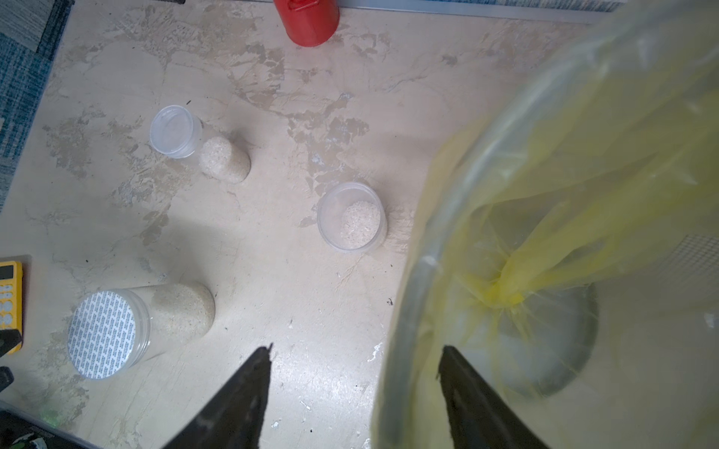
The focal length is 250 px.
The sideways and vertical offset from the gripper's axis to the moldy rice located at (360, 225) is 0.002 m right and 0.024 m down.
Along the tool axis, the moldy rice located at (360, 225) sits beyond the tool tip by 0.156 m.
